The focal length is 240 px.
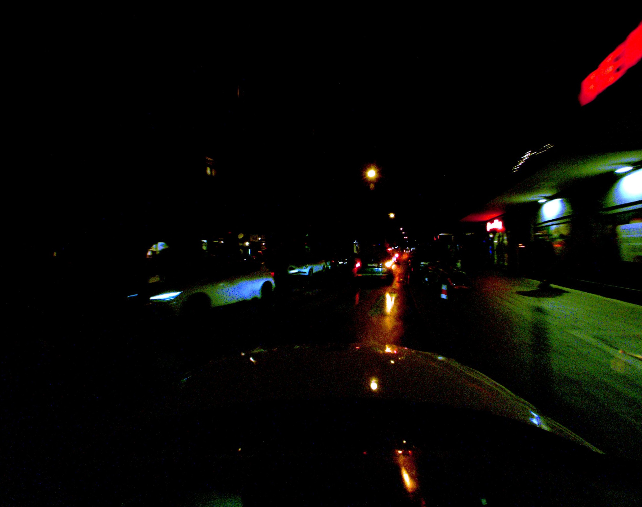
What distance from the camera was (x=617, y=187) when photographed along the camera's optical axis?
6294 mm

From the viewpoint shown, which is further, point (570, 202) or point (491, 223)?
point (491, 223)

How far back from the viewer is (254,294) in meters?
7.85

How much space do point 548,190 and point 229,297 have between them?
11617 millimetres

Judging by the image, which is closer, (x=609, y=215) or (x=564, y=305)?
(x=564, y=305)

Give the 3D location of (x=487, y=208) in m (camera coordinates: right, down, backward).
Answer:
(8.84, -2.33, -13.08)

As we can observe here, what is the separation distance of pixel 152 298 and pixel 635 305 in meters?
11.1

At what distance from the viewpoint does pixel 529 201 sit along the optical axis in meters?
10.9

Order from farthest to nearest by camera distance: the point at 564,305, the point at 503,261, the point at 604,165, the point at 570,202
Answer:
the point at 503,261
the point at 570,202
the point at 604,165
the point at 564,305

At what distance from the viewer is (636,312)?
492 centimetres

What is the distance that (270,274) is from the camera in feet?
27.6

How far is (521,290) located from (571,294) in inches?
47.5

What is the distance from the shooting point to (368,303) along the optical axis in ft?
23.3

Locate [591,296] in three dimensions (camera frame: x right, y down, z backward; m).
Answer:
(7.30, 1.19, -6.59)

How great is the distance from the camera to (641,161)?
221 inches

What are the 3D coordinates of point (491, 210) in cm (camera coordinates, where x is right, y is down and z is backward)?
(944, -233, -1365)

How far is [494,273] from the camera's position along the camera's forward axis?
41.9ft

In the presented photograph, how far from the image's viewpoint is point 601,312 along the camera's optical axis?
5.07 m

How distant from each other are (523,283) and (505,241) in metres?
7.84

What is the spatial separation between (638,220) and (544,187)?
3096 mm

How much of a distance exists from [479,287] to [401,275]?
5335 millimetres

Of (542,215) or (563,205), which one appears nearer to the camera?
(563,205)

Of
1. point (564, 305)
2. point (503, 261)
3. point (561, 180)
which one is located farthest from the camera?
point (503, 261)
